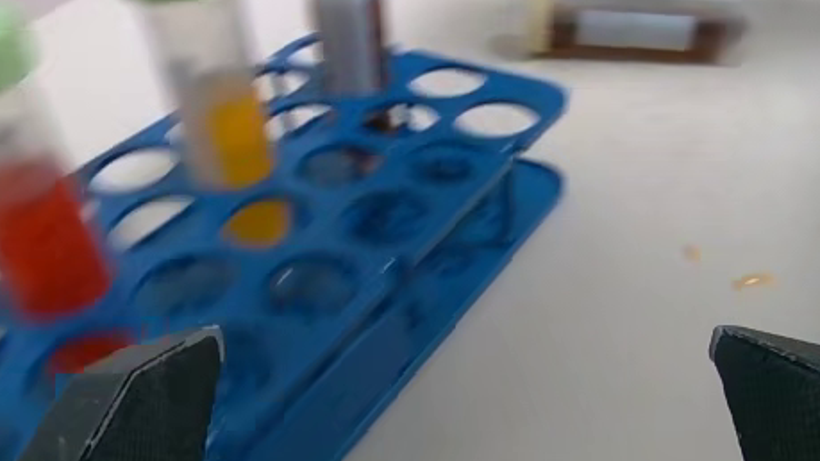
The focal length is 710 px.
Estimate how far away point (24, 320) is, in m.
0.193
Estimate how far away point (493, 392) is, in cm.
21.2
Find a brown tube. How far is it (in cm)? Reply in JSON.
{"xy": [574, 24], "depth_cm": 37.2}
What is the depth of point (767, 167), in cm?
28.5
